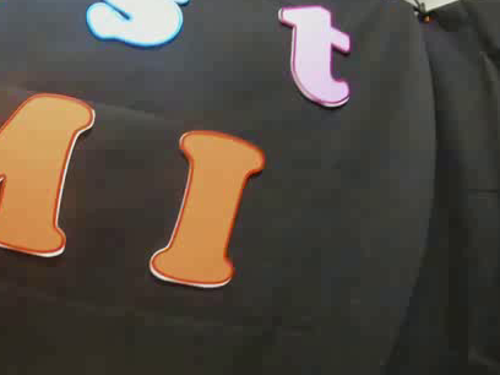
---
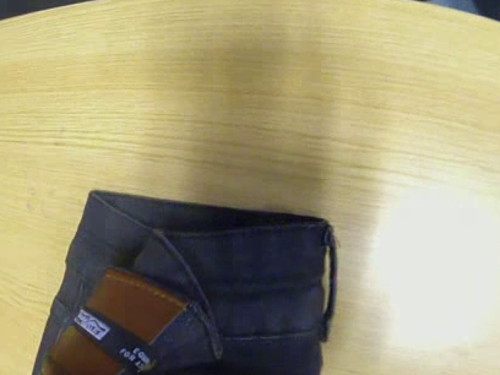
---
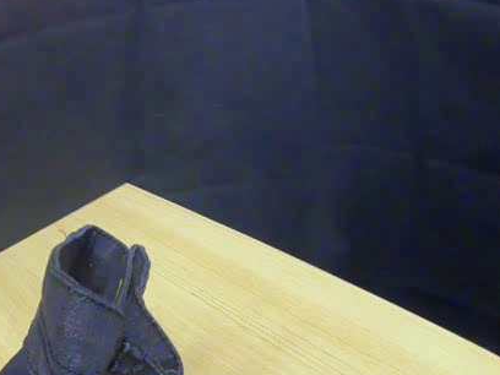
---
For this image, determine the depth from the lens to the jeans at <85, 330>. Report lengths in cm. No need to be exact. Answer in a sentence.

Seen from the camera, the jeans at <85, 330> lie at a depth of 11 cm.

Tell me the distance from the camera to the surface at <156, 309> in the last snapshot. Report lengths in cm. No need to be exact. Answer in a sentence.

The surface at <156, 309> in the last snapshot sits 32 cm from the camera.

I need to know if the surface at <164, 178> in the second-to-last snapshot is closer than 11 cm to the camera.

no

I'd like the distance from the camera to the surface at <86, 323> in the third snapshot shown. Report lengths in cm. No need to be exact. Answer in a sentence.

The z-distance from the camera to the surface at <86, 323> in the third snapshot shown is 11 cm.

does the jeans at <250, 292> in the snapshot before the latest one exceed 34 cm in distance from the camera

no

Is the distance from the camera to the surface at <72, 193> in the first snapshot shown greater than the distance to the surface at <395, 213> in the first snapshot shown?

no

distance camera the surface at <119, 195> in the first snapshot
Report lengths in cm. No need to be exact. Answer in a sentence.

From where the picture was taken, the surface at <119, 195> in the first snapshot is about 64 cm away.

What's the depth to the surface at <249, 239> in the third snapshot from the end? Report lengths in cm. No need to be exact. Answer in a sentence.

The distance from the camera to the surface at <249, 239> in the third snapshot from the end is 73 cm.

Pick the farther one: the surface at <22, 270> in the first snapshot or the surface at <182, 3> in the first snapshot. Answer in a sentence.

Of the surface at <22, 270> in the first snapshot and the surface at <182, 3> in the first snapshot, the one farther from the camera is the surface at <182, 3> in the first snapshot.

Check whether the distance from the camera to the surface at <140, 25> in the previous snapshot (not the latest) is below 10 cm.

no

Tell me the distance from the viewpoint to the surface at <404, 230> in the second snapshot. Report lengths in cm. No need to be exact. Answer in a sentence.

The z-distance from the camera to the surface at <404, 230> in the second snapshot is 19 cm.

